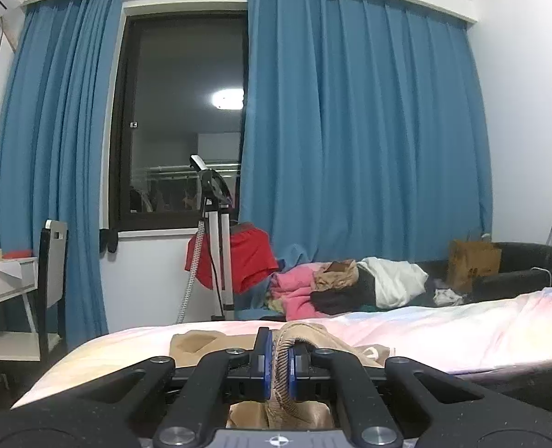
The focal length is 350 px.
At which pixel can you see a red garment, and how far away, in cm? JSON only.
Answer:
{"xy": [247, 254], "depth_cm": 143.6}

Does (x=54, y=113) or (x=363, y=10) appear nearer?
(x=54, y=113)

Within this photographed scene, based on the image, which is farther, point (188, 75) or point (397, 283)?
point (188, 75)

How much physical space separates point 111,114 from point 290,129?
1024 millimetres

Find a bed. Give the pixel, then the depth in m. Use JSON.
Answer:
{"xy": [459, 329], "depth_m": 0.612}

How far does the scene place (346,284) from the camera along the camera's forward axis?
1403mm

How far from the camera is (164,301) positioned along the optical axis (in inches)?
68.17

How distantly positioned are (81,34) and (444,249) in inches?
99.05

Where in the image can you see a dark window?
(183,115)

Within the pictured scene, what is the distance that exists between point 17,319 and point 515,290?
2.469 metres

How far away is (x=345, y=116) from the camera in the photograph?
1.849m

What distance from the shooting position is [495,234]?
196.2 cm

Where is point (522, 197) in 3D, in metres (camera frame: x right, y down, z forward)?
(1.502, -0.195, 1.727)

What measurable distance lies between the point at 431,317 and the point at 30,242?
188.2 cm

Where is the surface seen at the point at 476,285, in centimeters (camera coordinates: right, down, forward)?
(84.0, 24.4, 126.3)

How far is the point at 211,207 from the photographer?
48.96 inches

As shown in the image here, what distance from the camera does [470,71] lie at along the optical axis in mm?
2031

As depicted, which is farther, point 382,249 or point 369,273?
point 382,249

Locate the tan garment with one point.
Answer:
(282,370)

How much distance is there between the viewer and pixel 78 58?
1560 millimetres

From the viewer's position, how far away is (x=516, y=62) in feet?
5.479
